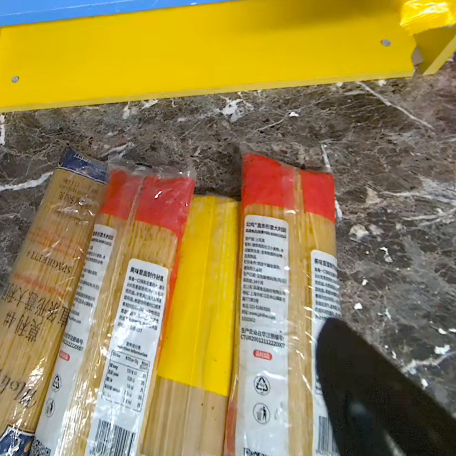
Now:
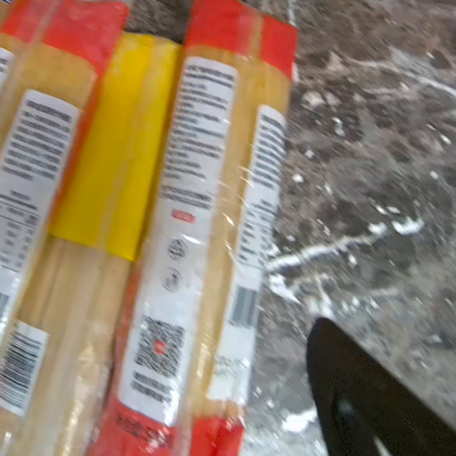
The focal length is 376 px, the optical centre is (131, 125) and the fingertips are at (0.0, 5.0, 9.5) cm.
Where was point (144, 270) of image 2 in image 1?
[238, 405]
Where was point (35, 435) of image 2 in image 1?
out of view
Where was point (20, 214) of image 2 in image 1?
[135, 361]
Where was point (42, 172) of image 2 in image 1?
[148, 324]
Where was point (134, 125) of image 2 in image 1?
[211, 275]
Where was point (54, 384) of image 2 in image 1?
out of view
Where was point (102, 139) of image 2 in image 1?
[188, 290]
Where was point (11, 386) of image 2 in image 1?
out of view
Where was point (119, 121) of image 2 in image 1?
[199, 273]
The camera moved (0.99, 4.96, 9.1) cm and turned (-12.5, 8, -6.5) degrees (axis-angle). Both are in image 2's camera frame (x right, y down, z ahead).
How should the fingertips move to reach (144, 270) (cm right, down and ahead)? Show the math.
Match in image 1: (238, 405)
Lens distortion: small, but non-square pixels can throw off triangulation
Estimated depth ≈ 20.8 cm
Right of the camera ≈ 0.7 cm
Down from the camera ≈ 7.5 cm
From the fingertips = (right, down, depth) - fingertips = (0.7, 7.5, 20.8) - (0.0, 5.0, 9.5) = (0.7, 2.5, 11.3) cm
Between the fingers? no
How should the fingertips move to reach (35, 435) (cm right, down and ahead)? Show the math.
Match in image 1: out of view, so can't triangulate
Estimated depth ≈ 18.9 cm
Right of the camera ≈ -4.8 cm
Down from the camera ≈ 14.6 cm
From the fingertips = (right, down, depth) - fingertips = (-4.8, 14.6, 18.9) - (0.0, 5.0, 9.5) = (-4.8, 9.6, 9.4) cm
Between the fingers? no
